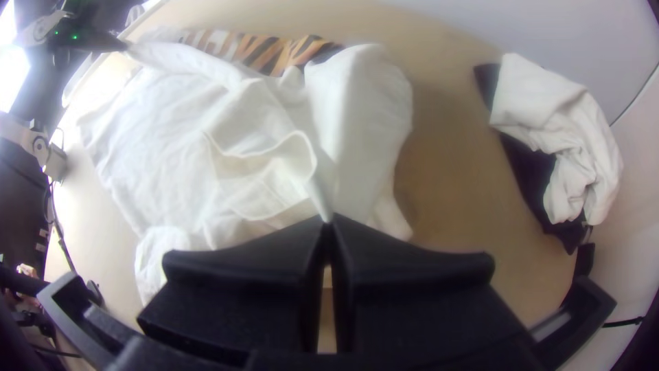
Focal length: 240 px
Depth estimate for pixel <490, 84>, please.
=> around 11.0 inches
What's the z-distance of pixel <467, 237> from the camera?
=> around 8.2 inches
What is the depth value of pixel <526, 192>?
=> around 8.6 inches
Pick the nearer of pixel <229, 71> and pixel <391, 214>.
=> pixel <391, 214>
Let me know the depth of pixel <194, 84>.
=> around 12.2 inches
What distance is pixel <160, 91> from the camera at?
=> around 12.5 inches
